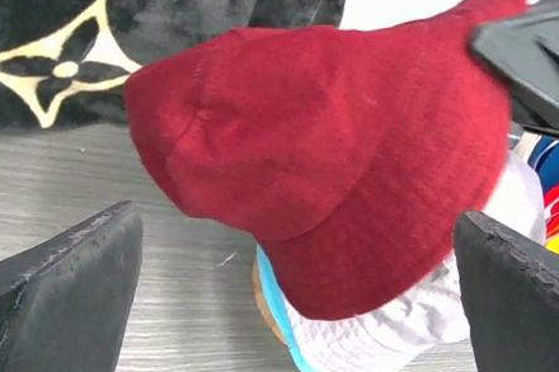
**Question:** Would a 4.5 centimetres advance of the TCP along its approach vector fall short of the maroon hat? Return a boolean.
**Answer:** True

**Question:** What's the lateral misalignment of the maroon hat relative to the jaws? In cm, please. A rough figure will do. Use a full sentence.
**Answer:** Measured left/right from the fingertips, the maroon hat sits 1 centimetre to the right.

